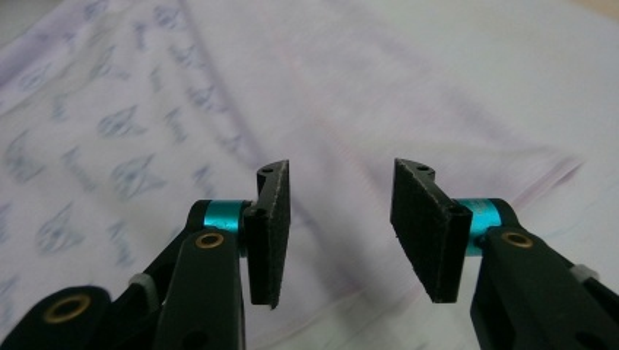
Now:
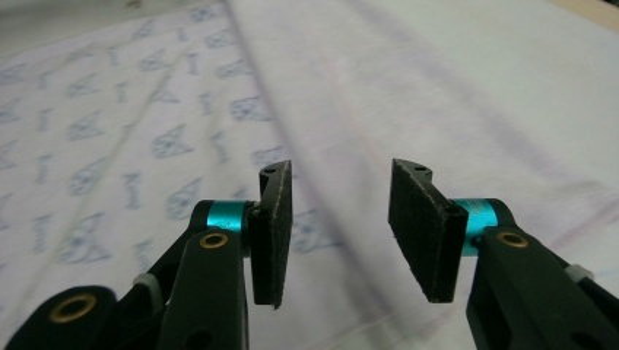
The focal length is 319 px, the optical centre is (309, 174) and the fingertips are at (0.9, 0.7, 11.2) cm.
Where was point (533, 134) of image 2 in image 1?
[488, 104]
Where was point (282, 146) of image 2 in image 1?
[240, 131]
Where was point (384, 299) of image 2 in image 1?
[353, 277]
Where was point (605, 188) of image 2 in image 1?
[555, 150]
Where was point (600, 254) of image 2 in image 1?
[553, 214]
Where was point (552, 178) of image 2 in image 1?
[508, 146]
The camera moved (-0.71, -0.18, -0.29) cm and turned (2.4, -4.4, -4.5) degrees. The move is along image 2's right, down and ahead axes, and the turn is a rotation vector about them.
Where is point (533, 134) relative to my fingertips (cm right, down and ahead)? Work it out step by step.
Same point in image 1: (488, 104)
Lens distortion: small
With the camera's turn undone = (488, 104) rotated by (-2.4, 4.4, 4.5) degrees = (525, 131)
Disparity in x = 525 - 533 = -8 px, too small to triangulate
Depth: about 19.7 cm
Right of the camera: about 14.0 cm
Down from the camera: about -2.5 cm
Offset = (right, down, depth) - fingertips = (14.0, -2.5, 19.7) - (0.9, 0.7, 11.2) = (13.1, -3.2, 8.5) cm
Between the fingers? no
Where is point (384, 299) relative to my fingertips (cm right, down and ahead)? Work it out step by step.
Same point in image 1: (353, 277)
Lens distortion: small
With the camera's turn undone = (353, 277) rotated by (-2.4, 4.4, 4.5) degrees = (370, 298)
Disparity in x = 370 - 384 = -14 px
Pixels from centre = 370 - 309 = 61 px
Depth = (focal length * move right - pixels from centre * move ahead) / disparity = (319 * (-0.71) - 61 * (-0.29)) / (-14) = (-226.49 - (-17.69)) / (-14) = -208.8 / (-14) = 14.9 cm
Right of the camera = (x - centre x) * depth / focal length = (384 - 309) * 14.9 / 319 = 3.5 cm
Down from the camera = (y - centre y) * depth / focal length = (299 - 174) * 14.9 / 319 = 5.8 cm
Offset = (right, down, depth) - fingertips = (3.5, 5.8, 14.9) - (0.9, 0.7, 11.2) = (2.6, 5.1, 3.7) cm
Between the fingers? no
